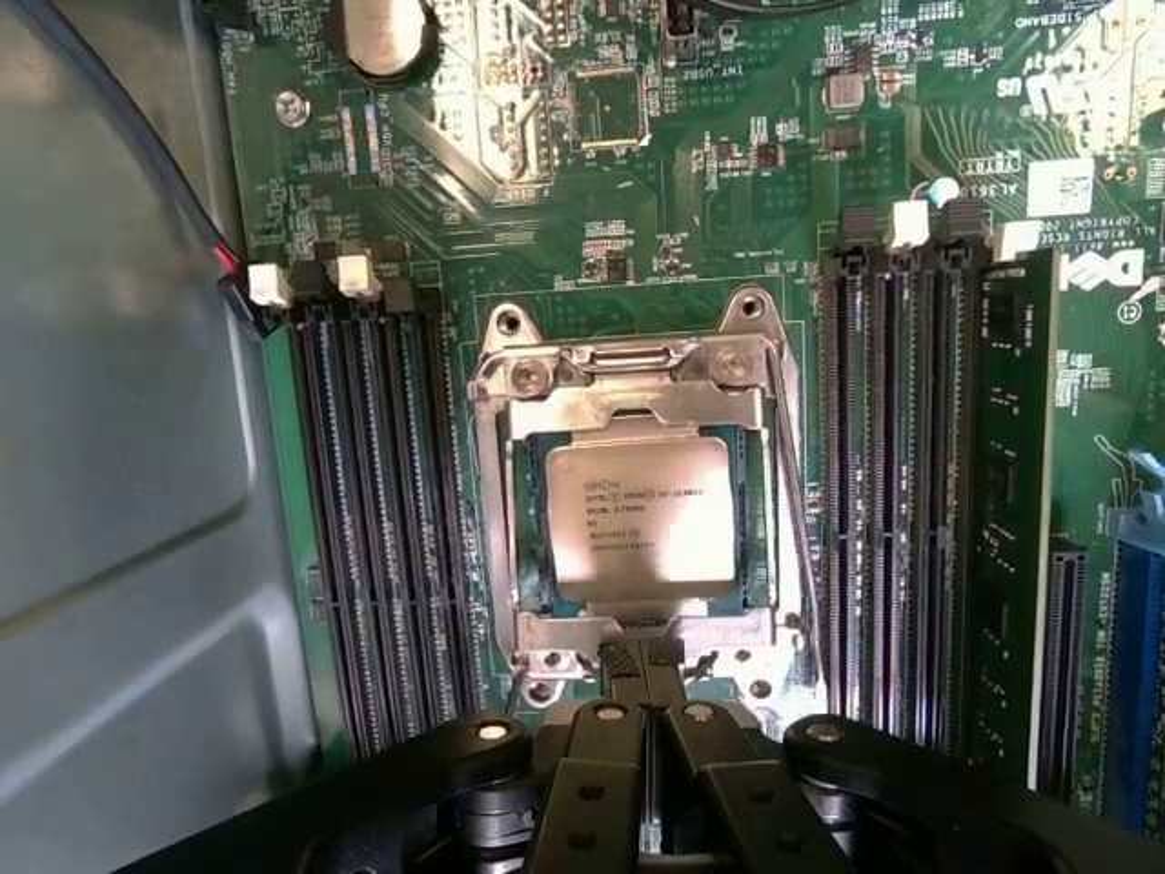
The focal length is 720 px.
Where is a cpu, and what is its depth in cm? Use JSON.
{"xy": [641, 519], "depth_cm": 16.6}
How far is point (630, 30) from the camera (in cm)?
15.5
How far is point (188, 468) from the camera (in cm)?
15.1
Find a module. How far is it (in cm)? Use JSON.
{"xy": [1011, 494], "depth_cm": 14.5}
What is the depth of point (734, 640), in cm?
17.1
